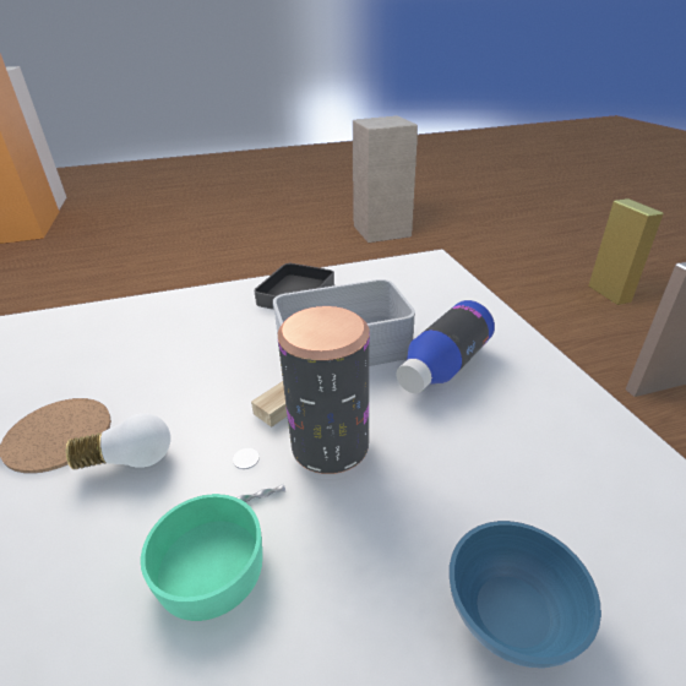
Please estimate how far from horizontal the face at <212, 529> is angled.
0 deg.

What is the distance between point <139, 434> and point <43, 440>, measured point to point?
11.5cm.

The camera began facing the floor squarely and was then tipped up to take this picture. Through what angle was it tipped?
55 deg.

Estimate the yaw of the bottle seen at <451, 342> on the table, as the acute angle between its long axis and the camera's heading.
40 deg.

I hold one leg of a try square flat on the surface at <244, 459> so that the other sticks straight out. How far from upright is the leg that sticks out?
0 deg.

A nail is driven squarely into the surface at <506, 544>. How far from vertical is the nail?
64 deg.

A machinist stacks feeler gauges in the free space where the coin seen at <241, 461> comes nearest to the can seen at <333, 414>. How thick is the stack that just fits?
2.7cm.

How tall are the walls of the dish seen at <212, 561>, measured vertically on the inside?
2.5cm.

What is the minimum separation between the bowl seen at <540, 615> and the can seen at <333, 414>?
10.6cm.

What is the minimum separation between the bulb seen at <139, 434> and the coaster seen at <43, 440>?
1.2cm.

